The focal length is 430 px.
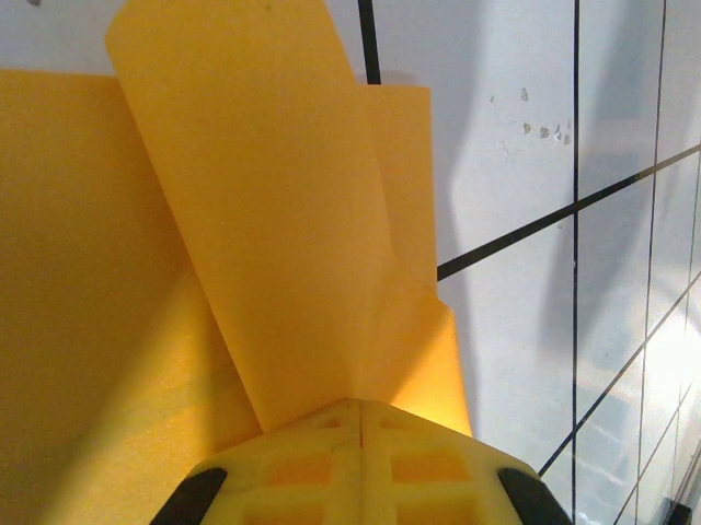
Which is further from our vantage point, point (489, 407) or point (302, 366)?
point (489, 407)

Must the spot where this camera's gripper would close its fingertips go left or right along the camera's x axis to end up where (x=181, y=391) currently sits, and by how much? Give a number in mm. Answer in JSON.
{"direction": "left", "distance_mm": 28}

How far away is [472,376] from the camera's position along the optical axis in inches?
5.01

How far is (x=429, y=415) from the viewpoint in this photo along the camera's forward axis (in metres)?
0.11

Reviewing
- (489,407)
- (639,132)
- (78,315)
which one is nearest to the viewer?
(78,315)

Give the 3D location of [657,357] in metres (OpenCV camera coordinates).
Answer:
(0.198, 0.059, 0.274)

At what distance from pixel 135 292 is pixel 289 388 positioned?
3.2 centimetres

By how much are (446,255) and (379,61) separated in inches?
1.94

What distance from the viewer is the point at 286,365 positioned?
3.05 inches

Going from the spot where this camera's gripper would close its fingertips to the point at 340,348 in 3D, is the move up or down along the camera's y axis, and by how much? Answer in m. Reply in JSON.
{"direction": "up", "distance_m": 0.018}

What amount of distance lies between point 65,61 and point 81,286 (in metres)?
0.03

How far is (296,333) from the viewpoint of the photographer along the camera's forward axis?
7.7 centimetres

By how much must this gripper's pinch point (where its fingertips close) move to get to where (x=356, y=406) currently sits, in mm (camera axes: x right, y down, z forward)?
(0, -6, -8)

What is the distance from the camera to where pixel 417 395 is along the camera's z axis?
10.2 cm

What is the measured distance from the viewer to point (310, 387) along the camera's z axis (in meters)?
0.08

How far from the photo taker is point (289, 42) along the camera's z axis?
0.07 m

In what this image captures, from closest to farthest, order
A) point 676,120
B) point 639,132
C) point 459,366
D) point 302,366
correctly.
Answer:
1. point 302,366
2. point 459,366
3. point 639,132
4. point 676,120

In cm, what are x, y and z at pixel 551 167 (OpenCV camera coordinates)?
(6.8, -3.3, 14.5)

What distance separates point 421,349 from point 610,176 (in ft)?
0.45

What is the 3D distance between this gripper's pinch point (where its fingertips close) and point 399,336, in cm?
2.1

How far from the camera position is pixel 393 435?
74 mm

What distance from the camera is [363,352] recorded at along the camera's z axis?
8.9cm

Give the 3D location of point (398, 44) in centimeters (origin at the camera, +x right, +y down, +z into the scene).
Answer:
(1.1, -4.7, 9.1)

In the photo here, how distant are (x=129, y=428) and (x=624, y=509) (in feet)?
1.02

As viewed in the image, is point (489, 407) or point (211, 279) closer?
point (211, 279)

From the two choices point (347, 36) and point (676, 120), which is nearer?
point (347, 36)
